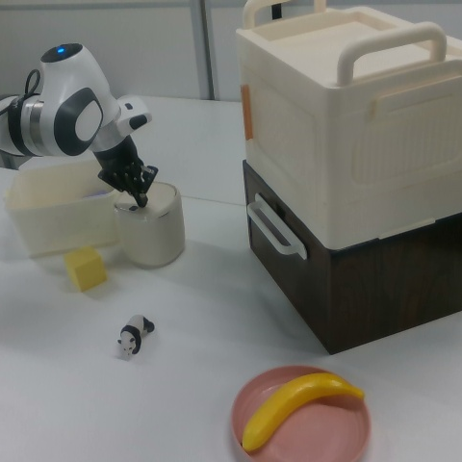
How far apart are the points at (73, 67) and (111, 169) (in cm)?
21.6
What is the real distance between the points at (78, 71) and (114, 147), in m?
0.167
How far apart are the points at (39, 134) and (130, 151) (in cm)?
20.5
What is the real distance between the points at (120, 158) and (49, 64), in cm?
21.2
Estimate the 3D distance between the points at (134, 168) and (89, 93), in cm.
20.0
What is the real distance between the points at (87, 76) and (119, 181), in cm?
24.7
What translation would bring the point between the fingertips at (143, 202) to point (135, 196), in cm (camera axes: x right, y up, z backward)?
-1.5, 1.0, 2.7
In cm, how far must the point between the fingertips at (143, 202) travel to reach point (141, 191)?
5.5
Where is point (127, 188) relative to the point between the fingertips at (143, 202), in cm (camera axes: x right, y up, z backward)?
-2.8, 2.6, 4.3
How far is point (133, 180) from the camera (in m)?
1.102
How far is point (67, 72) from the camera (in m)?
0.895
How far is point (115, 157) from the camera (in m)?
1.036
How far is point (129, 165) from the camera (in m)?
1.072
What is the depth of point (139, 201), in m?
1.158
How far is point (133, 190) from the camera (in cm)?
113.0
